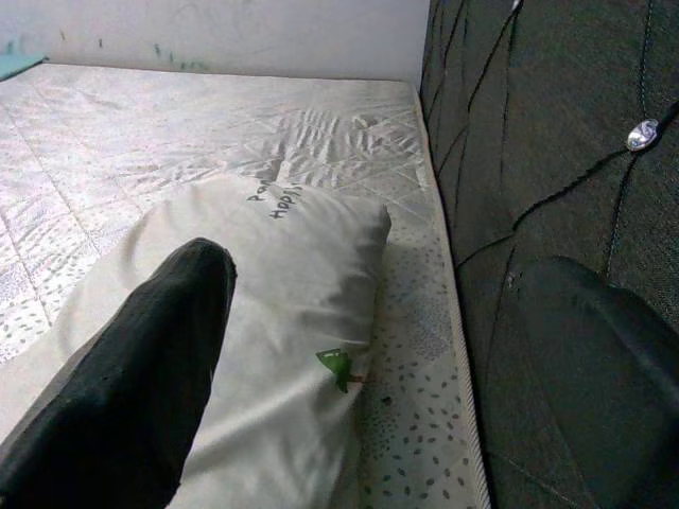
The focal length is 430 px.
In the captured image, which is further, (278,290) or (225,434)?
(278,290)

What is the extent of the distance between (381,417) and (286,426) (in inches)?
8.03

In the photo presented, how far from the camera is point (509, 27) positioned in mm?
475

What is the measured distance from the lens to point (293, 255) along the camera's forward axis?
17.41 inches

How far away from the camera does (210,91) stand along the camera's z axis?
125.5 cm

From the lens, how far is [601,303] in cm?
7.5

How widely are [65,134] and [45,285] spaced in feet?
1.867

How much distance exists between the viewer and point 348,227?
0.516 meters

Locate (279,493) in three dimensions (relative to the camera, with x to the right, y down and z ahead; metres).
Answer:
(-0.039, 0.155, 0.276)

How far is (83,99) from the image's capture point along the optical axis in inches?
47.84

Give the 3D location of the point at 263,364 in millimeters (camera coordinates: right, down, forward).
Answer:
(-60, 88, 336)

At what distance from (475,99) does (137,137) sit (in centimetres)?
79.3

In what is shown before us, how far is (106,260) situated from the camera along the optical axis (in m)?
0.470

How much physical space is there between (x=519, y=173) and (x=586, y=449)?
376 mm

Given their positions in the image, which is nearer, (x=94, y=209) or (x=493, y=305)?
(x=493, y=305)

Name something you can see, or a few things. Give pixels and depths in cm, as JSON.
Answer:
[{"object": "small green scrap", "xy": [337, 366], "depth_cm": 37.8}]

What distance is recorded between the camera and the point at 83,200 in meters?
0.809
